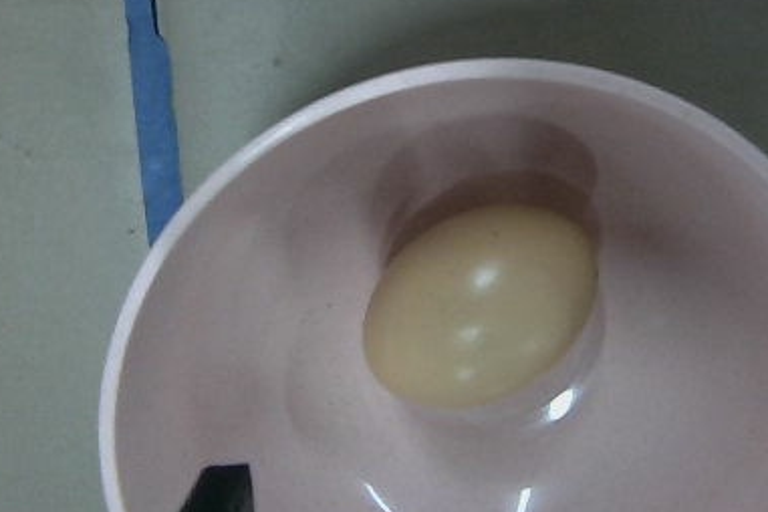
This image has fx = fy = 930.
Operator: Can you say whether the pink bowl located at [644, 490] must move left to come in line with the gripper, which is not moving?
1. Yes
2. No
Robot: 1. Yes
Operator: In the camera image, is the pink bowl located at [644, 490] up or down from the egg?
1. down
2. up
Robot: 1. down
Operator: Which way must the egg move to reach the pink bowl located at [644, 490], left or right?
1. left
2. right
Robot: 2. right
